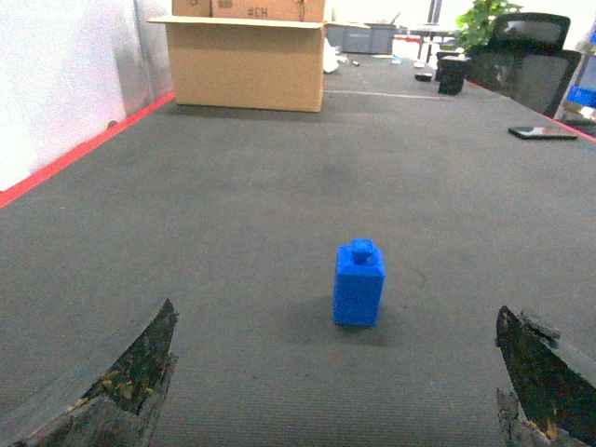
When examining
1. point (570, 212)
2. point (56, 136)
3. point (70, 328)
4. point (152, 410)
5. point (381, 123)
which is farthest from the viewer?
point (381, 123)

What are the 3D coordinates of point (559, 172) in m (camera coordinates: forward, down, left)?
(0.822, -0.133, -0.556)

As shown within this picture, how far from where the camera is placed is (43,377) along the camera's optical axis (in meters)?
0.333

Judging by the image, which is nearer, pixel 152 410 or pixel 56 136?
pixel 152 410

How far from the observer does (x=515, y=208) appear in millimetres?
656

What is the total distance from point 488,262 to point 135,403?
1.683 ft

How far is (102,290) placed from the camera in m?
0.432

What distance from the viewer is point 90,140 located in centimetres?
90.2

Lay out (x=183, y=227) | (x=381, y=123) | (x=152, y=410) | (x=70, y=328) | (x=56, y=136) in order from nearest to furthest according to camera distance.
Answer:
(x=152, y=410) < (x=70, y=328) < (x=183, y=227) < (x=56, y=136) < (x=381, y=123)

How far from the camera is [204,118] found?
1.074 meters

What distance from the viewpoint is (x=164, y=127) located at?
3.264 feet

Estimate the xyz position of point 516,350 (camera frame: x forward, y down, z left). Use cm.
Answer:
(9.2, 2.9, -5.2)

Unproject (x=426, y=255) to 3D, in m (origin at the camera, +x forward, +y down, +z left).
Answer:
(0.514, 0.031, -0.164)

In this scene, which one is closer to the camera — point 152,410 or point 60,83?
point 152,410

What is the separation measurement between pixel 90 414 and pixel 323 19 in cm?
113.8

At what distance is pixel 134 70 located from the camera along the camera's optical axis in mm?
1102

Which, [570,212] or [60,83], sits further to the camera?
[60,83]

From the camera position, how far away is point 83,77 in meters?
0.863

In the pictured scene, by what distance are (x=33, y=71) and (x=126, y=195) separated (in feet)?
1.088

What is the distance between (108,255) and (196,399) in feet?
0.855

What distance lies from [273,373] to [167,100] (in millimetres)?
1168

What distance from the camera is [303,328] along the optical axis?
0.392 m

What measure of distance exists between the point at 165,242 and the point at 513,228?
0.529m
